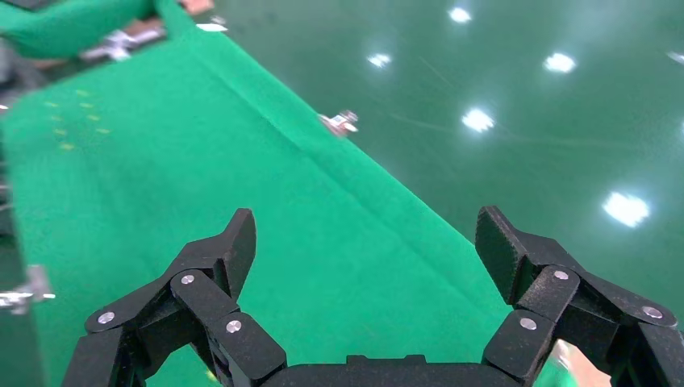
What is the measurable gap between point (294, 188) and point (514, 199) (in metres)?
0.349

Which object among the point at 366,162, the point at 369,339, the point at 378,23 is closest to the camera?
the point at 369,339

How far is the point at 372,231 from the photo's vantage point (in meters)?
0.534

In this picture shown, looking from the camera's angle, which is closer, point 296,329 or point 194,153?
point 296,329

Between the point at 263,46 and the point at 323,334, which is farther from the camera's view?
the point at 263,46

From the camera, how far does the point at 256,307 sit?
1.598 ft

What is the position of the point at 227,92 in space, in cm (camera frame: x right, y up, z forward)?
(-25.5, 22.9, 76.4)

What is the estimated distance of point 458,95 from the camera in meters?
0.679

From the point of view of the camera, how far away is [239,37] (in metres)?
0.900

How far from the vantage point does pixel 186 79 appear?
804mm

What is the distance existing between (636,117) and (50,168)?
1.072 meters

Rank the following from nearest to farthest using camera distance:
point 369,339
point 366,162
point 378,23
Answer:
1. point 369,339
2. point 366,162
3. point 378,23

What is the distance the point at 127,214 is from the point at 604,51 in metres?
0.956

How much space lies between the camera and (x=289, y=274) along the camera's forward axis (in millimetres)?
509

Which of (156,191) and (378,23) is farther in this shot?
(378,23)

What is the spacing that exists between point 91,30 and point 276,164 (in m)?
0.971

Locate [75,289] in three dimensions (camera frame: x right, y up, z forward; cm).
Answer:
(-40.5, -13.9, 52.4)

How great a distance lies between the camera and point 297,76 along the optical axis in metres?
0.779

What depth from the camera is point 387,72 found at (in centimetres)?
74.7

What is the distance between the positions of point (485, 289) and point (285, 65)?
0.633 m

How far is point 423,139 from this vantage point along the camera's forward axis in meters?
0.626

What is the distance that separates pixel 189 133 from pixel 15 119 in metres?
0.427

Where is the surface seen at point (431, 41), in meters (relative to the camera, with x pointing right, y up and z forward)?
(0.195, 0.351, 0.788)
